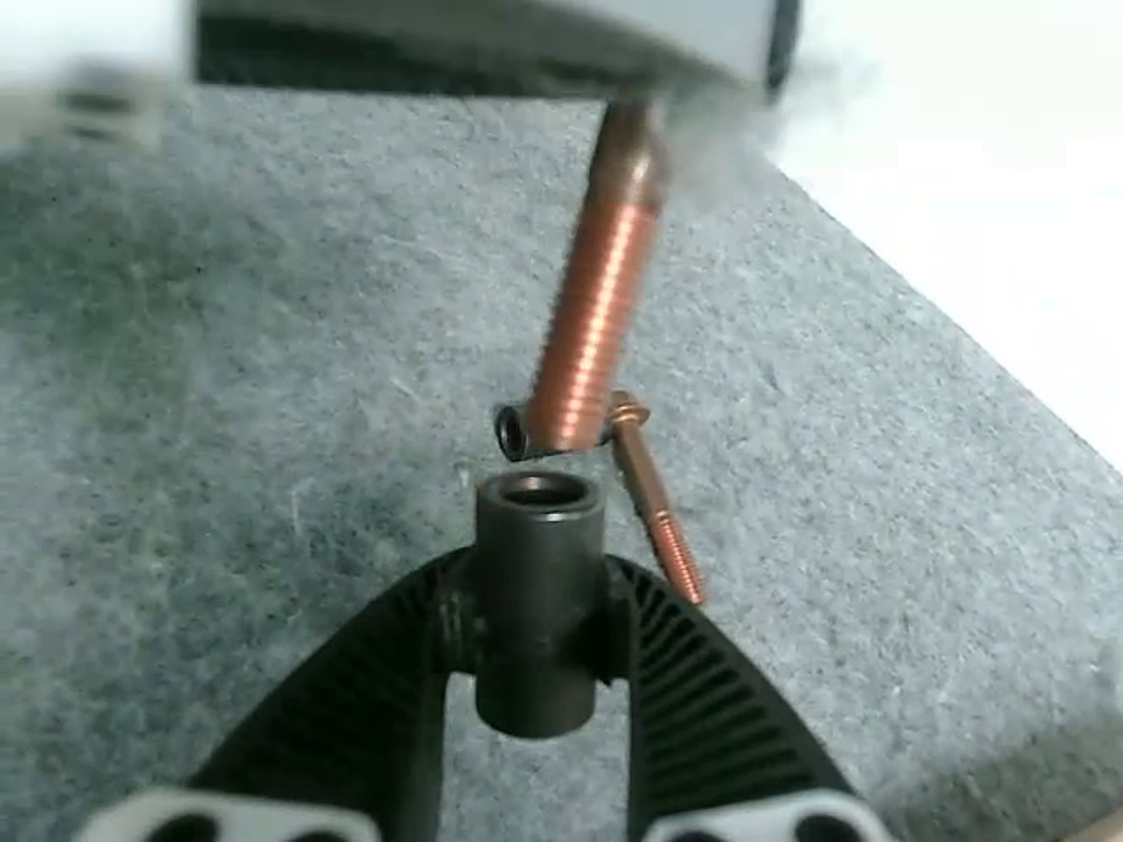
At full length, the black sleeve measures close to 0.04m.
